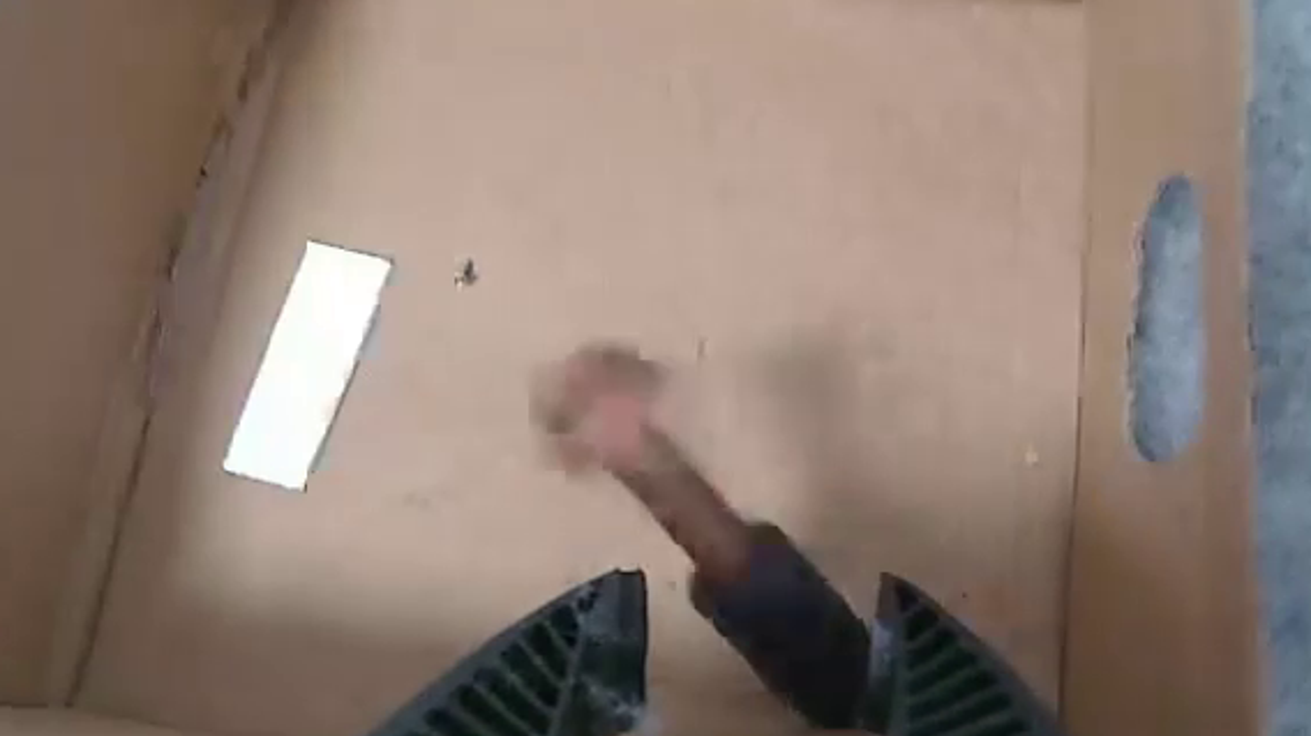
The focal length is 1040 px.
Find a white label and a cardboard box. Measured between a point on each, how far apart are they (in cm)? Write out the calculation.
White label: pixel (310, 363), depth ≈ 20.9 cm
Cardboard box: pixel (1164, 575), depth ≈ 15.0 cm
Gap across the image ≈ 15.1 cm
Depth gap = 20.9 - 15.0 = 5.9 cm
Straight-line distance = sqrt(gap across the image^2 + depth gap^2) = sqrt(15.1^2 + 5.9^2) = 16.2 cm
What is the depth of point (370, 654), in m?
0.193
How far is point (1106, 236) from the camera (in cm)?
19.6
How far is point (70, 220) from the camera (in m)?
0.188
